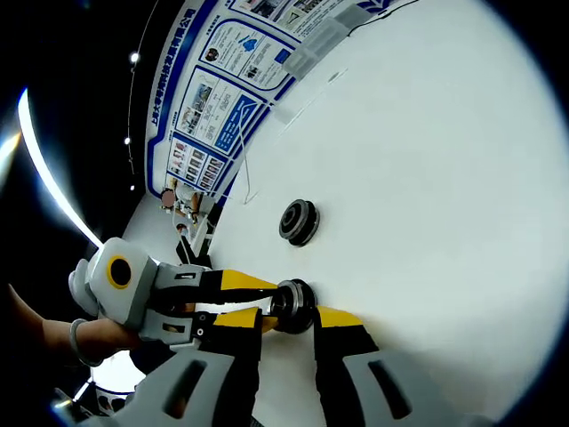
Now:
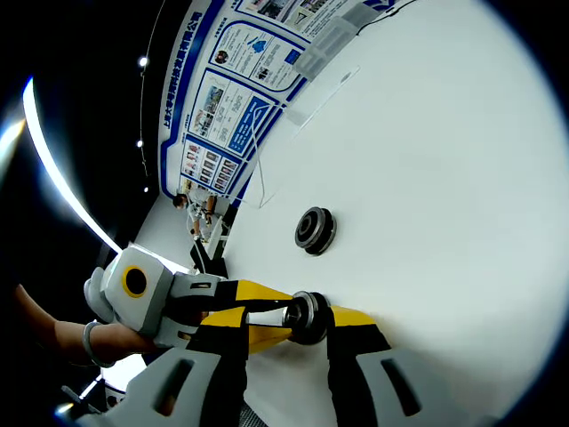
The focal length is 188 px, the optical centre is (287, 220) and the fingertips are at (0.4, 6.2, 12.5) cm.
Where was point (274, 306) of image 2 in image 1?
[259, 295]
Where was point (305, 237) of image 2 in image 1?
[288, 228]
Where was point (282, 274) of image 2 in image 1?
[266, 264]
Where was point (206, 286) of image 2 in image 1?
[191, 277]
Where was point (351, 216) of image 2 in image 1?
[335, 209]
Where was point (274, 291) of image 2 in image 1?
[259, 280]
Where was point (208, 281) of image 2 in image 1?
[192, 271]
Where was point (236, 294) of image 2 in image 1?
[220, 283]
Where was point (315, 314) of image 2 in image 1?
[300, 302]
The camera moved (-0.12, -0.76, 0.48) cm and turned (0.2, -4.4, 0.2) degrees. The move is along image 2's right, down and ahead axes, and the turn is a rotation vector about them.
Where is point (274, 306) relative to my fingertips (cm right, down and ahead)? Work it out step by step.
Match in image 1: (259, 295)
Lens distortion: too large to triangulate
Estimated depth: about 13.5 cm
Right of the camera: about -1.0 cm
Down from the camera: about 6.7 cm
From the fingertips = (right, down, depth) - fingertips = (-1.0, 6.7, 13.5) - (0.4, 6.2, 12.5) = (-1.4, 0.5, 1.0) cm
Would the fingertips close on that exact spot? maybe
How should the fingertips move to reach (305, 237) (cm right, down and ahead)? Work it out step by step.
Match in image 1: (288, 228)
Lens distortion: small
Without the rotation = (288, 228) rotated by (-0.2, 4.4, -0.2) degrees = (303, 229)
Shift in y = 229 - 237 = -8 px, too small to triangulate
Estimated depth: about 16.9 cm
Right of the camera = (x - centre x) * depth / focal length = (305 - 287) * 16.9 / 188 = 1.6 cm
Down from the camera = (y - centre y) * depth / focal length = (237 - 220) * 16.9 / 188 = 1.5 cm
From the fingertips = (right, down, depth) - fingertips = (1.6, 1.5, 16.9) - (0.4, 6.2, 12.5) = (1.2, -4.7, 4.4) cm
Would the fingertips close on that exact spot? no
